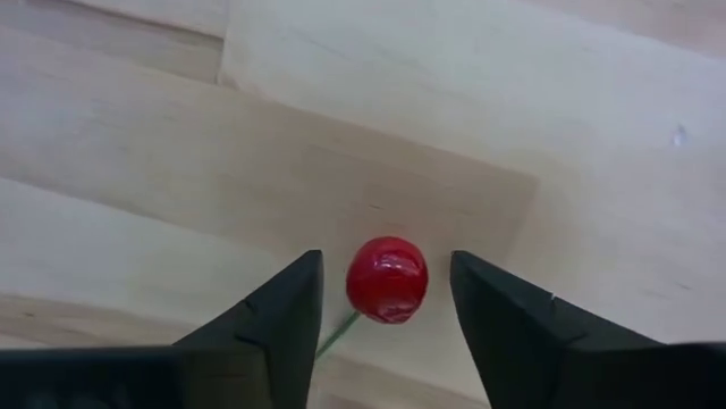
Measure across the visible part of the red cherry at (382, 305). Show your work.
Actual size: about 1.9 cm
Edge pixels: (346, 292), (411, 316)
Size in pixels = sqrt((411 - 346)^2 + (316 - 292)^2) = 69 px
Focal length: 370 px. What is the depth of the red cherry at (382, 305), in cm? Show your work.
Depth = focal length * actual size / size in pixels = 370 * 1.9 / 69 = 10.2 cm
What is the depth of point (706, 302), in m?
0.113
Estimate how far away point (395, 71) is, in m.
0.103
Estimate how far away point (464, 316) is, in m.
0.096
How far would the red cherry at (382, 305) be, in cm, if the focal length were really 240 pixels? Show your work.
Depth = focal length * actual size / size in pixels = 240 * 1.9 / 69 = 6.6 cm
